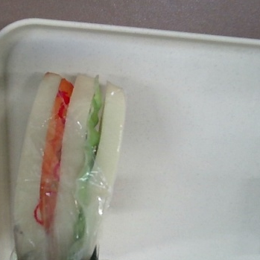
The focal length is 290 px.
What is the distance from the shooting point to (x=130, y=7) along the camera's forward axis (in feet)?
0.609

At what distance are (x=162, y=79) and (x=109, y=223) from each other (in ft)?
0.397

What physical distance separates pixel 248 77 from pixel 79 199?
0.498 ft

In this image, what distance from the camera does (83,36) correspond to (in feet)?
0.609

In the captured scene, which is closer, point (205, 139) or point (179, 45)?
point (179, 45)

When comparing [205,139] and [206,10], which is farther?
[205,139]

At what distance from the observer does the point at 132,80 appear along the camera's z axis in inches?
7.85

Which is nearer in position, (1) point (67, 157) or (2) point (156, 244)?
(1) point (67, 157)

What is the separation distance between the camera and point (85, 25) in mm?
183

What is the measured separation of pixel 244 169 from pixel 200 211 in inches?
1.91

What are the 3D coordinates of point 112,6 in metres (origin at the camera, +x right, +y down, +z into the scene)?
(-0.011, -0.077, 0.184)

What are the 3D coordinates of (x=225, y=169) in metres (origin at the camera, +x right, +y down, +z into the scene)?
(0.073, 0.031, 0.232)

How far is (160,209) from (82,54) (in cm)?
13.4

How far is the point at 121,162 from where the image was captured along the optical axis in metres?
0.216

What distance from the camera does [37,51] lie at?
0.604 feet

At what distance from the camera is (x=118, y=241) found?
0.787 feet

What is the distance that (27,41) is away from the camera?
0.181 metres
